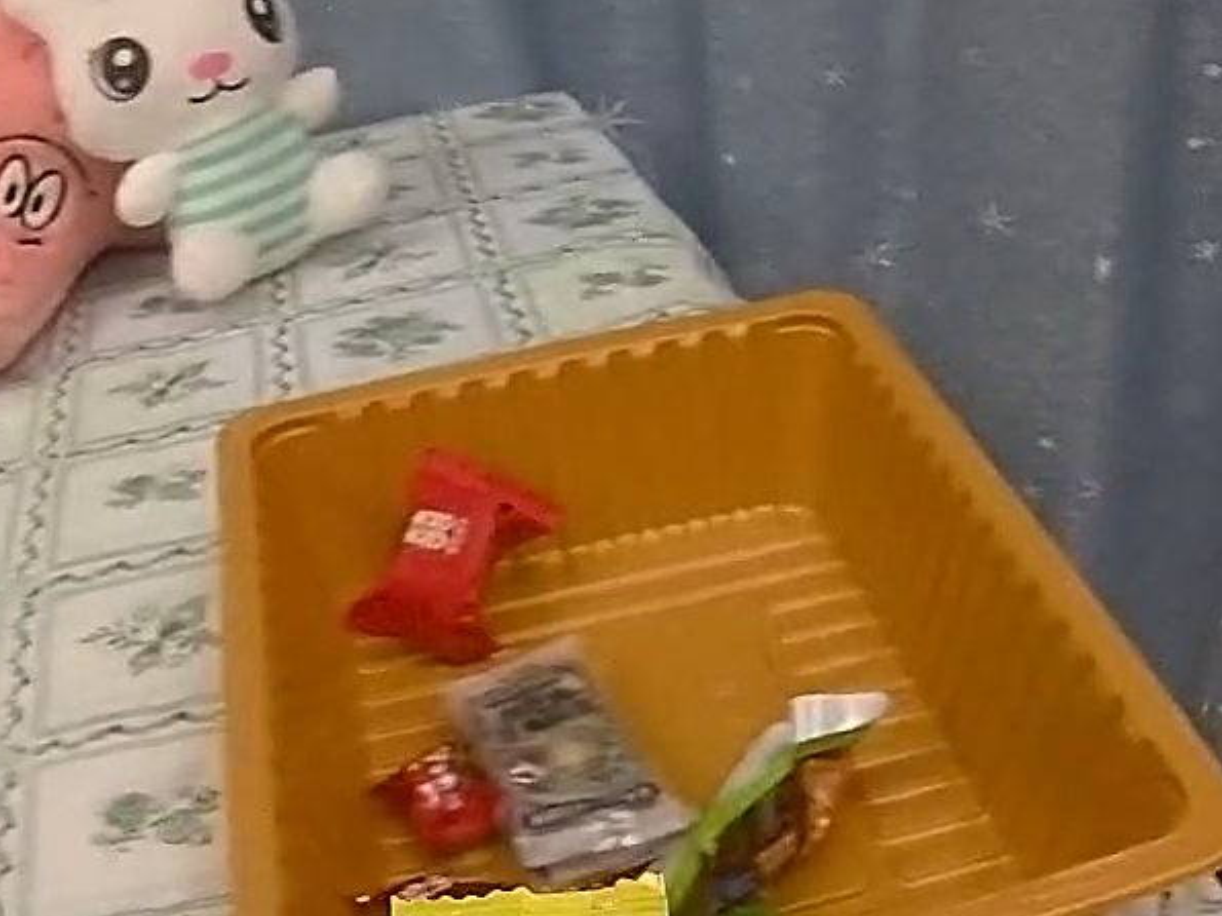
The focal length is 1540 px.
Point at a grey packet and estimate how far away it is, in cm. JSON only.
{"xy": [555, 752], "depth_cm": 40.7}
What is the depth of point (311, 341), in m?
0.662
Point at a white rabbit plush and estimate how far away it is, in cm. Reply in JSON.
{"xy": [206, 95], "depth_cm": 66.1}
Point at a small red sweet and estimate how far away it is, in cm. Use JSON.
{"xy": [442, 802], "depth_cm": 40.8}
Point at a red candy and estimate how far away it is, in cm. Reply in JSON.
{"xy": [448, 557], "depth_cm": 46.8}
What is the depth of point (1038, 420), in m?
1.030
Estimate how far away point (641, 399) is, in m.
0.499
